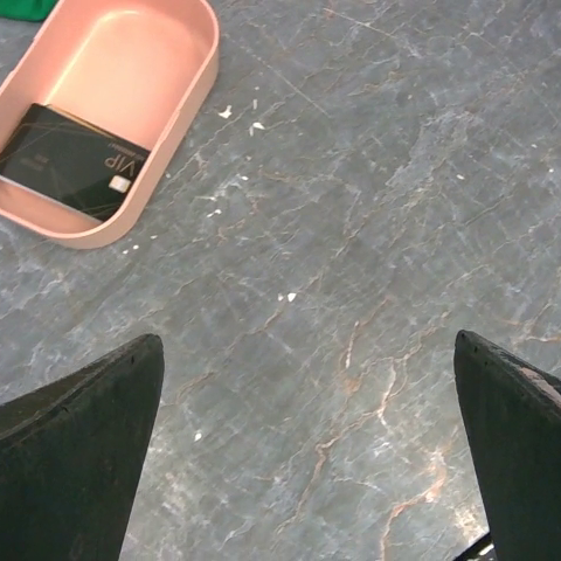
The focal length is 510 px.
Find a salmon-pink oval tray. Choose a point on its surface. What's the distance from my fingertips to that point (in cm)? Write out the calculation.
Where the fingertips would meet: pixel (306, 345), depth: about 14.9 cm
Salmon-pink oval tray: pixel (117, 64), depth: about 35.7 cm
Ahead = object depth - fingertip depth = 35.7 - 14.9 = 20.8 cm
Right of the fingertips: about -13.7 cm
Down from the fingertips: about -17.3 cm
Straight-line distance = sqrt(ahead^2 + right^2 + down^2) = sqrt(20.8^2 + (-13.7)^2 + (-17.3)^2) = 30.3 cm
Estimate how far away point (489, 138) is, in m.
0.401
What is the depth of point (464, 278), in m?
0.376
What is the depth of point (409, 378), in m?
0.356
